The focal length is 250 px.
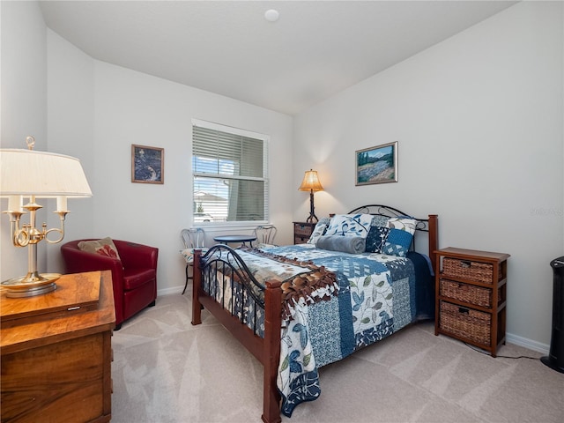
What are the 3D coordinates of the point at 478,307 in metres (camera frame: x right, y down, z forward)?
(1.59, 0.78, 2.04)

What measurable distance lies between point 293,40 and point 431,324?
3.22 meters

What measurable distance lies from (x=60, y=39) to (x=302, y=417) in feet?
13.1

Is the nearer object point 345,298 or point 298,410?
point 298,410

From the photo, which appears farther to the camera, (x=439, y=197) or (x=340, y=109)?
(x=340, y=109)

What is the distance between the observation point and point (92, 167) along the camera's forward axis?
2975 mm

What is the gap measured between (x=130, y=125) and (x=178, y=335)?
8.54 feet

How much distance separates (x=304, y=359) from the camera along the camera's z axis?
138cm

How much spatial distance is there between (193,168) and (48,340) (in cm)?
317

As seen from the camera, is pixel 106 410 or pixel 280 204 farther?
pixel 280 204

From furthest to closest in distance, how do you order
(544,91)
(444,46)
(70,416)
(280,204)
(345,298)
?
(280,204) > (444,46) > (544,91) > (345,298) > (70,416)

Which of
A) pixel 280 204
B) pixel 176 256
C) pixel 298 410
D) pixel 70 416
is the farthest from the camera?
pixel 280 204

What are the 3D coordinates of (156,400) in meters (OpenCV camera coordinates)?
(-0.76, 1.15, 1.53)

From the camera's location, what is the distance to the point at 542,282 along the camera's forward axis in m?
2.06

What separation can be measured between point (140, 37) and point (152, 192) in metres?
1.74

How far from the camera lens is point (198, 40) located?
264cm

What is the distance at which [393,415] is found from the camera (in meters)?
1.42

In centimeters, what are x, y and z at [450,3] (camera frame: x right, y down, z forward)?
(145, -179, 217)

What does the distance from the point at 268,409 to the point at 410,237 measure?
77.7 inches

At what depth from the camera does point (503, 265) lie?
214cm

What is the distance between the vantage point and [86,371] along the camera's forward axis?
33.4 inches

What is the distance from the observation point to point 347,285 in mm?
1773

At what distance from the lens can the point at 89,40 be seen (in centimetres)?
266
